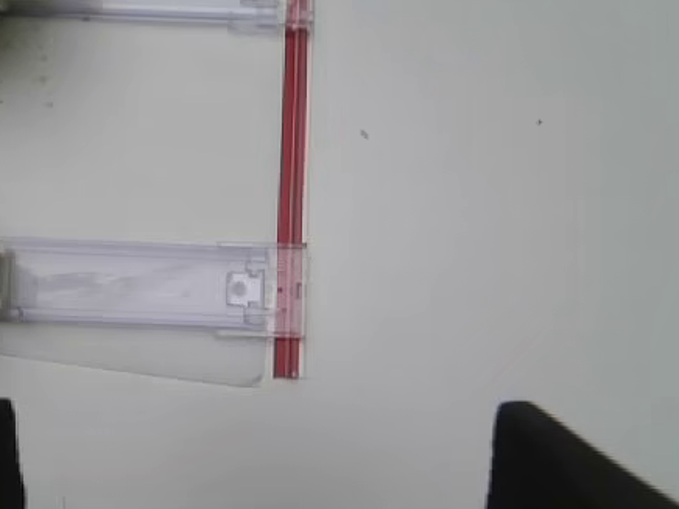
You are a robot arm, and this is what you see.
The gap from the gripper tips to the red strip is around 23.8 centimetres.
